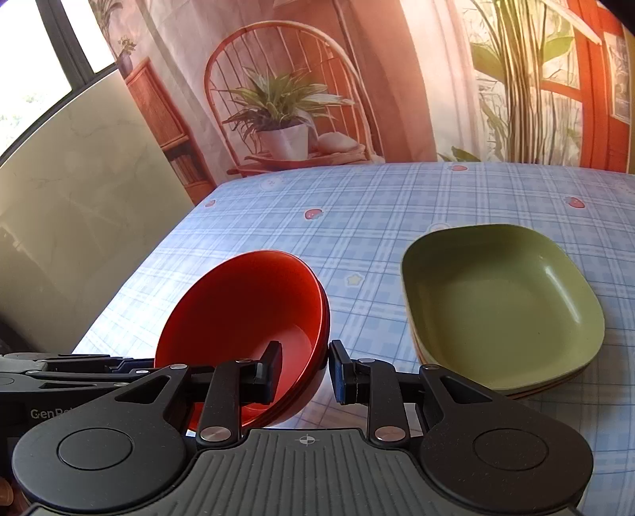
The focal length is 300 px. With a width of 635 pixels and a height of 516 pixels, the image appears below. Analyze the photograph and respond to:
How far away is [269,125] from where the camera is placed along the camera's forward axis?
61.0 cm

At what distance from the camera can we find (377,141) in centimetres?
53.3

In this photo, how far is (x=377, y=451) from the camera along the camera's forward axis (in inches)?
1.97

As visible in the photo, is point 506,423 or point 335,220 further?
point 335,220

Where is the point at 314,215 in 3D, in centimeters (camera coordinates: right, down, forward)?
(1.4, -8.3, 39.4)

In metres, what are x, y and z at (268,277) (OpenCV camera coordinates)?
(-0.021, 0.000, 0.174)

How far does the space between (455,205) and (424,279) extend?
0.473 feet

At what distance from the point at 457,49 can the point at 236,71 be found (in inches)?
17.88

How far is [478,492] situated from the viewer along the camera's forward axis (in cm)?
3.4

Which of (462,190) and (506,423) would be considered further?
(462,190)

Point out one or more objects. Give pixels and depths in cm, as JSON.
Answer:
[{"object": "red bowls", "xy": [246, 309], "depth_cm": 18.3}, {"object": "printed backdrop", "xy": [285, 119], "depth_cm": 57.7}]

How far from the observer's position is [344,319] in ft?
0.847

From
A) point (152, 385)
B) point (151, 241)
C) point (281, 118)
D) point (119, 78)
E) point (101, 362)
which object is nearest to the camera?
point (152, 385)

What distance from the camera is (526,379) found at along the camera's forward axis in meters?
0.154

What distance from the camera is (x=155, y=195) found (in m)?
1.035

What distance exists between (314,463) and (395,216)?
12.77 inches

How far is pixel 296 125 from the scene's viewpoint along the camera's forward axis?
0.578 meters

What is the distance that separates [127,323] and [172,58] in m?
0.659
